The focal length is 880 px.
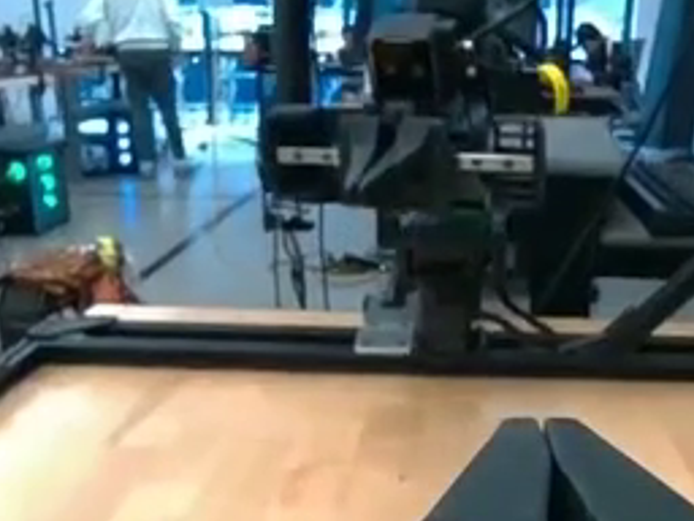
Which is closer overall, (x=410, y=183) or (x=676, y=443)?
(x=410, y=183)

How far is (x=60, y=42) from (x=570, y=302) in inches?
192.03

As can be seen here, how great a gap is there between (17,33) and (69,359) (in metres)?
4.684

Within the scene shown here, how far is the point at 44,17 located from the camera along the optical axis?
5318 millimetres

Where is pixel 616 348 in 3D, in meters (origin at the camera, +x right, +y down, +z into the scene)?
(0.245, 0.080, 0.769)

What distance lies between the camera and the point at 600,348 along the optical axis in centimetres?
77.1

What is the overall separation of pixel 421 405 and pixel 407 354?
0.076 metres

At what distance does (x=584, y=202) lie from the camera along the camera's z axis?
1.040 m

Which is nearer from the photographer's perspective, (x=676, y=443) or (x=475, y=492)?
(x=475, y=492)

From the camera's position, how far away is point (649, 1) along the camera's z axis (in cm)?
505.4

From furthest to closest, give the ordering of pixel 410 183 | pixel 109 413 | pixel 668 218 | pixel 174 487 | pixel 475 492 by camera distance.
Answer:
pixel 668 218 → pixel 109 413 → pixel 174 487 → pixel 410 183 → pixel 475 492

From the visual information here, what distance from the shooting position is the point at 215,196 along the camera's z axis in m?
5.210

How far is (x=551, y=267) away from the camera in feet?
3.507

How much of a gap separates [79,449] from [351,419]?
19.8 cm

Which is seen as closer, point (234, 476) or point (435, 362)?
point (234, 476)

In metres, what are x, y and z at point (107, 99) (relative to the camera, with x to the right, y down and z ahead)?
(-1.408, -0.954, 5.539)

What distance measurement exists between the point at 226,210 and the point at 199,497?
4479mm

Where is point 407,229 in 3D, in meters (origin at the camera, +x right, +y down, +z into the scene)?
(0.054, -0.026, 0.759)

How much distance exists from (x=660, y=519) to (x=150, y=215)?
5037 millimetres

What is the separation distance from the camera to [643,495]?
0.078 meters

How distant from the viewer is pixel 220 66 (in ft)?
18.218

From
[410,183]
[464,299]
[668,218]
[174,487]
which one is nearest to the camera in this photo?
[410,183]

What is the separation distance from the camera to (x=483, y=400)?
72.1 centimetres
